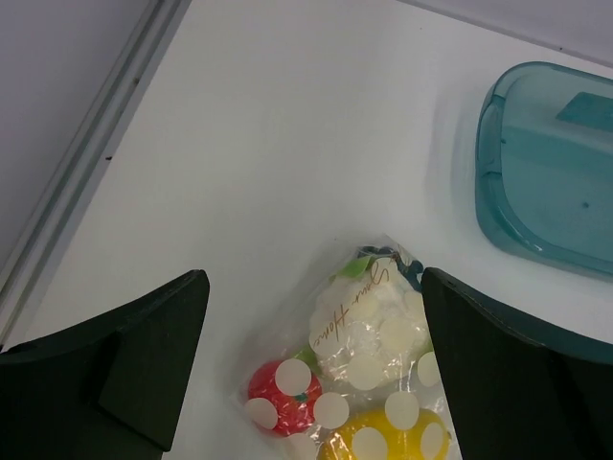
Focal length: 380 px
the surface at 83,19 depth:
0.42 metres
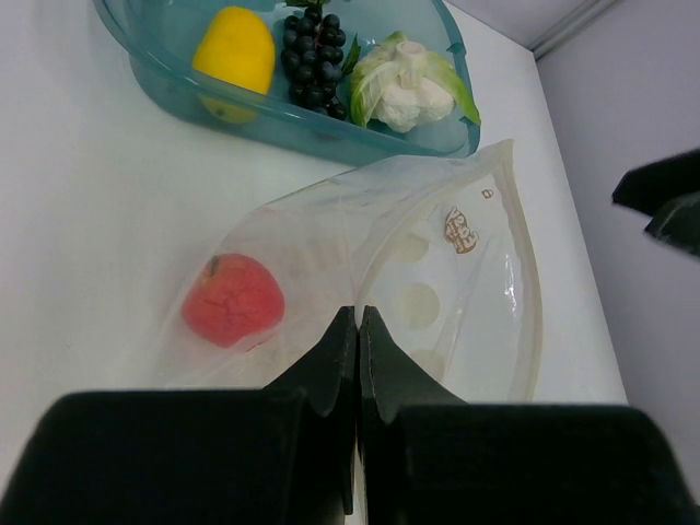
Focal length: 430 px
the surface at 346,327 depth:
0.12 metres
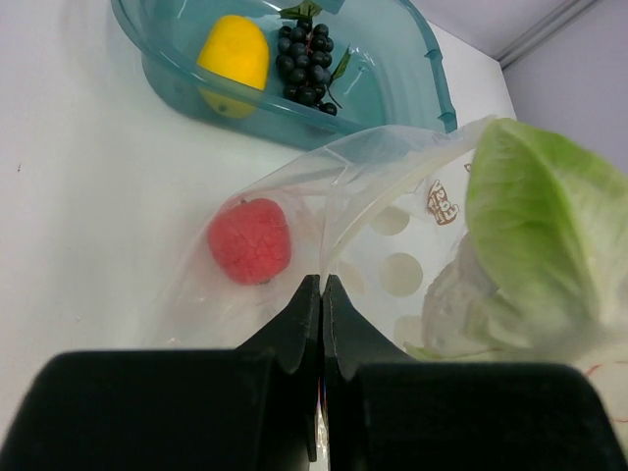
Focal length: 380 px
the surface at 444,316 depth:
0.15 metres
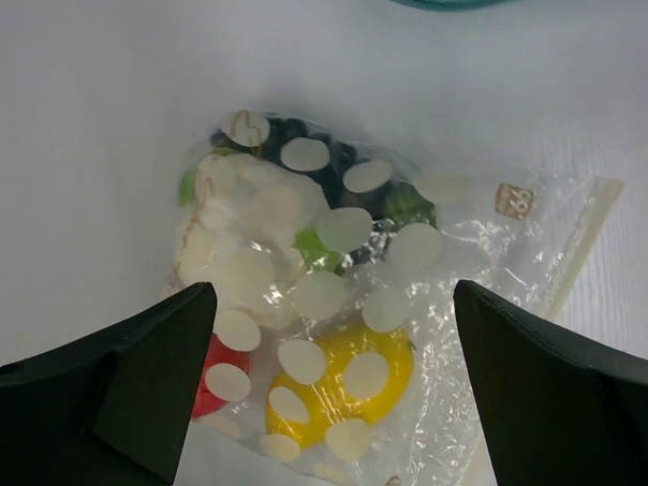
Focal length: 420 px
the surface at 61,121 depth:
0.33 metres
